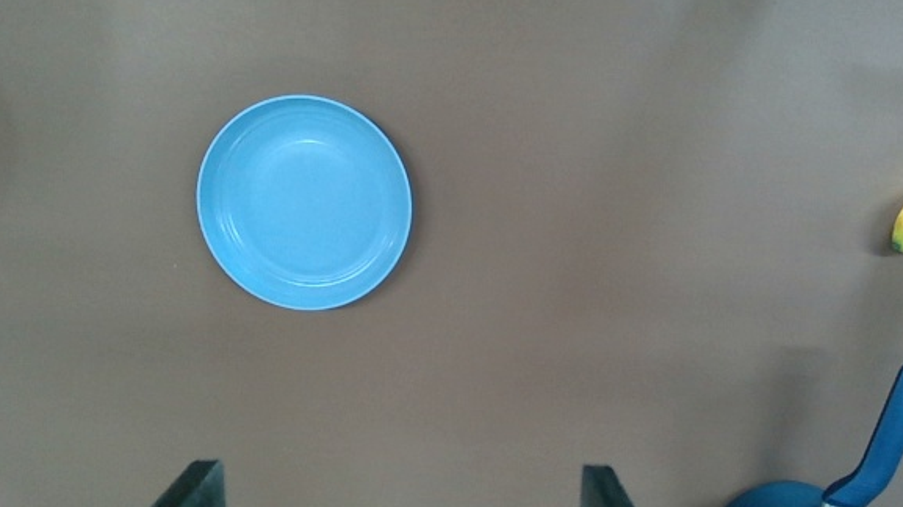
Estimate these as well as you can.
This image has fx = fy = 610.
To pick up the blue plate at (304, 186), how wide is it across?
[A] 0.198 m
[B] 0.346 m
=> A
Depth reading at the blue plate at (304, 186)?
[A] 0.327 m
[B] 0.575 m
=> B
